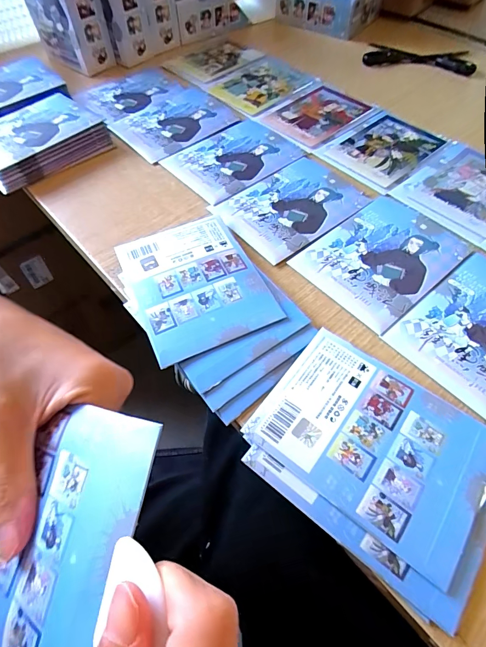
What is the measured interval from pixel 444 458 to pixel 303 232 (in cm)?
22.8

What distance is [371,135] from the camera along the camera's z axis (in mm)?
442

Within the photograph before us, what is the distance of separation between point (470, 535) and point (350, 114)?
18.52 inches

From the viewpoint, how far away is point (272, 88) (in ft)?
1.67

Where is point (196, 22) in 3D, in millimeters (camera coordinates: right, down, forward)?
(-74, -484, 578)

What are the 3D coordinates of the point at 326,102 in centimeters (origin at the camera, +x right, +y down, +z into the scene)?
(11.1, -29.5, 48.2)

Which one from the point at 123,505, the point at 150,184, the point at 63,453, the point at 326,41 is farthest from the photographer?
the point at 326,41

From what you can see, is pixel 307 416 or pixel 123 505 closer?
pixel 123 505

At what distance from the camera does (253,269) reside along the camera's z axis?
328 millimetres

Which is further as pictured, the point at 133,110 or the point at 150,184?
the point at 133,110

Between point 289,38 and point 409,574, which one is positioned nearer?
point 409,574

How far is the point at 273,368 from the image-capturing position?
0.28 meters

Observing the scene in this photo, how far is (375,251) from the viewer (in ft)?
1.12

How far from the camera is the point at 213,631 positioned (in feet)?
0.33

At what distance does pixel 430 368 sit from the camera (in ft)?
0.92

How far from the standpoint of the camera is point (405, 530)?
214 millimetres

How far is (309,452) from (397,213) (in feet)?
0.85

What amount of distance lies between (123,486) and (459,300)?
29.9 cm

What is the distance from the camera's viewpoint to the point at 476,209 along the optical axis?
370 mm

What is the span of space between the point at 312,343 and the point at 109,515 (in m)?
0.19

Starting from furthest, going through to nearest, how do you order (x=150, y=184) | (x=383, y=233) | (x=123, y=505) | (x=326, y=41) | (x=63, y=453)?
(x=326, y=41) → (x=150, y=184) → (x=383, y=233) → (x=63, y=453) → (x=123, y=505)

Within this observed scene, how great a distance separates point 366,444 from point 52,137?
46.1cm

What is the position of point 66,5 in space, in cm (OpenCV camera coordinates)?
(-24.4, -44.1, 49.7)
